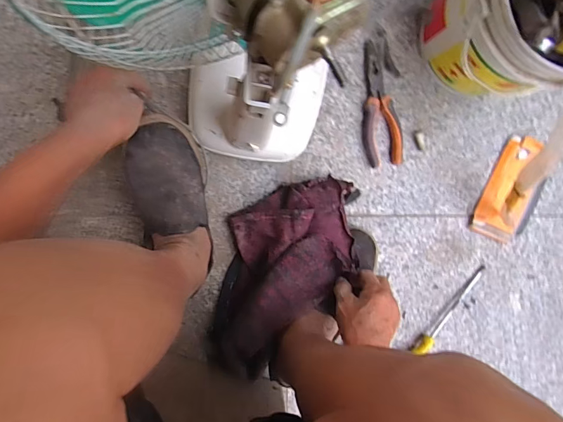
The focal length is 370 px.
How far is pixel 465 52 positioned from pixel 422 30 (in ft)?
0.445

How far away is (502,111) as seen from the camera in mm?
591

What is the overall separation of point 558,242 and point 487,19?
41.3 cm

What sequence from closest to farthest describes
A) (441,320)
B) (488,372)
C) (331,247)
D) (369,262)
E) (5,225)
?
(488,372)
(5,225)
(331,247)
(369,262)
(441,320)

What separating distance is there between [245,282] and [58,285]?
0.431 m

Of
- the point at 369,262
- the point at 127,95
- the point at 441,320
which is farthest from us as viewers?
the point at 441,320

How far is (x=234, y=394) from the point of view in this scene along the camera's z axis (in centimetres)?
52.4

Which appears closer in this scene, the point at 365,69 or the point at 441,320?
the point at 365,69

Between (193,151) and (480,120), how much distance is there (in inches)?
17.48

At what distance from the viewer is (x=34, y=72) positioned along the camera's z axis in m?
0.499

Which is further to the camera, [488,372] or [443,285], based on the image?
[443,285]

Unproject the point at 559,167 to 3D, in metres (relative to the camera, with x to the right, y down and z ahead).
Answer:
(0.445, -0.070, 0.618)

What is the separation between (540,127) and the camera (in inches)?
23.42

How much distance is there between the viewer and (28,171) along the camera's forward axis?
11.25 inches

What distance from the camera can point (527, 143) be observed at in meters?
0.583

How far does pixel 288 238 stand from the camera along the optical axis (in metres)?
0.512

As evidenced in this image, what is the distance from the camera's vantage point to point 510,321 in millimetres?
639

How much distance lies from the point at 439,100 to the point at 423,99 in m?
0.025

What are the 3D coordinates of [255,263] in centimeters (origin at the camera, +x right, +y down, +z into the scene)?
(-4.0, 7.8, 54.8)

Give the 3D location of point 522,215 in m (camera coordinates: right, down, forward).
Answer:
(0.378, 0.006, 0.602)

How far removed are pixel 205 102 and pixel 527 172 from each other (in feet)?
1.427

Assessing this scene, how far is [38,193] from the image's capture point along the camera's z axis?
293 mm

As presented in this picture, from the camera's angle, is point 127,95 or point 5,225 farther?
point 127,95
